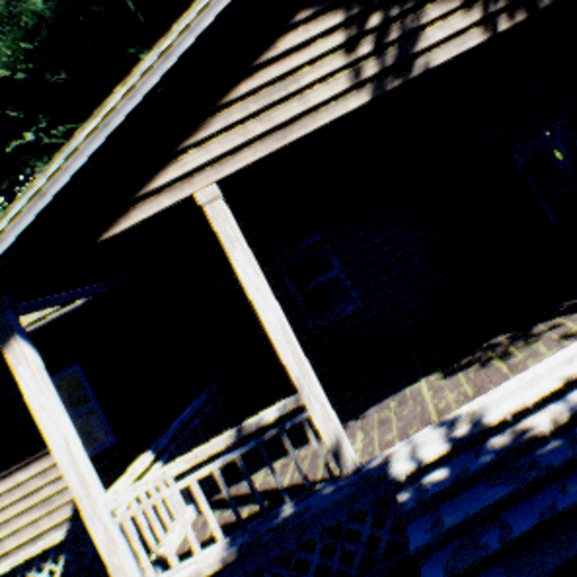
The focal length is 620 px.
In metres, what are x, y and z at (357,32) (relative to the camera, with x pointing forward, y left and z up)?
(6.50, -0.75, 2.83)

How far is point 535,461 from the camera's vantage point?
6.10 m

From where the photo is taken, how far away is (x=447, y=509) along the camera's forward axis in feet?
20.7

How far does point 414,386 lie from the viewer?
354 inches

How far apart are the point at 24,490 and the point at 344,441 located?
8116 millimetres

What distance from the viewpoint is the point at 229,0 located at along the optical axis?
6.14 metres

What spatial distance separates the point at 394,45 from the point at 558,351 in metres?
3.84

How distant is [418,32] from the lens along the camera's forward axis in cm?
641

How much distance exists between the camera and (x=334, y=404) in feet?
34.9

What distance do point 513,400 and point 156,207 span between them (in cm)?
429

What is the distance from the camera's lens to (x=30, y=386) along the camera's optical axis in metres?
7.41

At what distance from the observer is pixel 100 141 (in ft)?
21.3

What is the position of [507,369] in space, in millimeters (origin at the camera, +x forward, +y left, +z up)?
(7458, -2636, -943)

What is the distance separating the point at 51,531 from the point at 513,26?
38.4 ft

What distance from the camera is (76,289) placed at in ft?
33.4

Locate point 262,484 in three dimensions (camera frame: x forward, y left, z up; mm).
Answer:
(8933, 243, -2420)
